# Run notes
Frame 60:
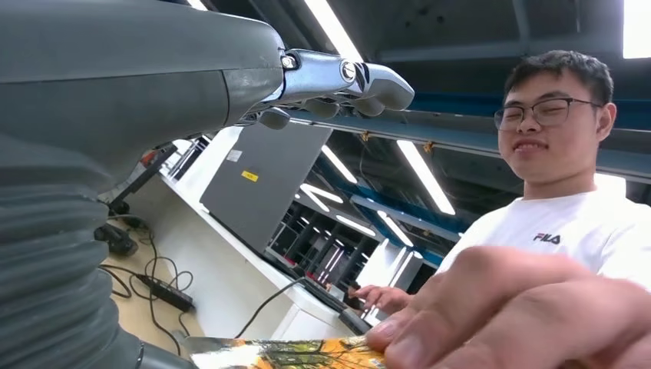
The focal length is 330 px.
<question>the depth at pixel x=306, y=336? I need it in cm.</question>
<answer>43.1 centimeters</answer>
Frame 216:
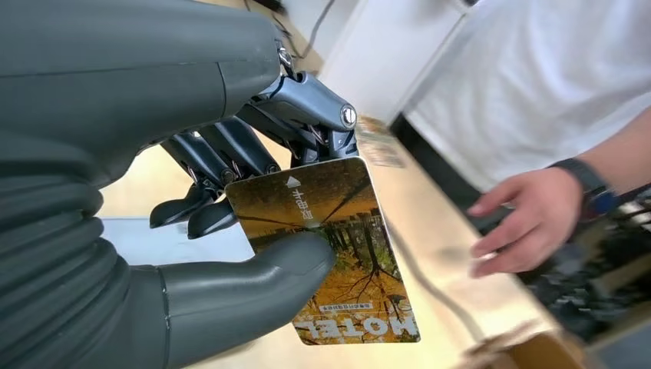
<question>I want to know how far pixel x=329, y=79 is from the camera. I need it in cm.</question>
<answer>48.2 centimeters</answer>
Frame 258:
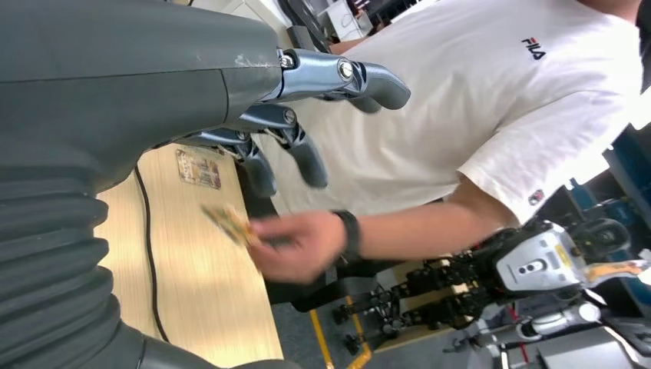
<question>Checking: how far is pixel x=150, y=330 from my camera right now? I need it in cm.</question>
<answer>36.7 centimeters</answer>
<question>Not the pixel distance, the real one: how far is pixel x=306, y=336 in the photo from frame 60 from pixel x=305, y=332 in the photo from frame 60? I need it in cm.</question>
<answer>0.7 centimeters</answer>
